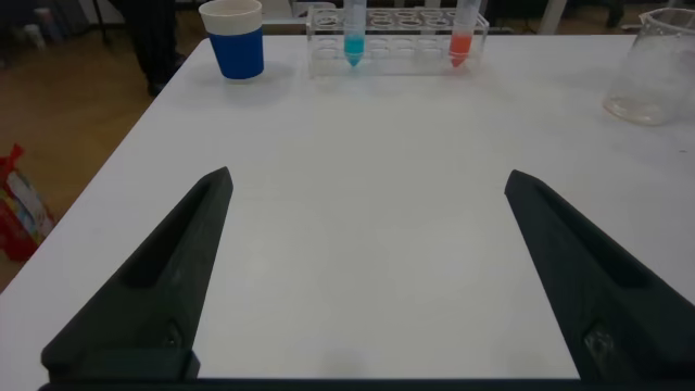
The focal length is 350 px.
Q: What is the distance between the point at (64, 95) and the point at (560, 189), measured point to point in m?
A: 2.455 m
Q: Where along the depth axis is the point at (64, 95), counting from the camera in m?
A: 1.946 m
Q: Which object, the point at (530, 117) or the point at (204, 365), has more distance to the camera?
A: the point at (530, 117)
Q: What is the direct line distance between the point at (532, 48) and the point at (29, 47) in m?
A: 3.215 m
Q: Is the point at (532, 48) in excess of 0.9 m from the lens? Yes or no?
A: no
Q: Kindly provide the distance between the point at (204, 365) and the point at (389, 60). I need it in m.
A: 0.454 m
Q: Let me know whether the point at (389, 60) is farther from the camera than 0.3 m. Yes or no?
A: yes
